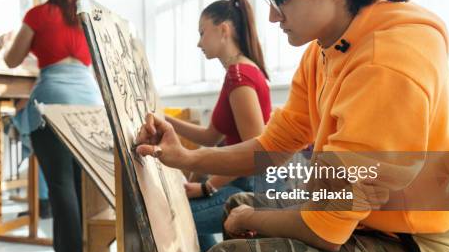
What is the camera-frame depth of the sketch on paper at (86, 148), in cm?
126.7
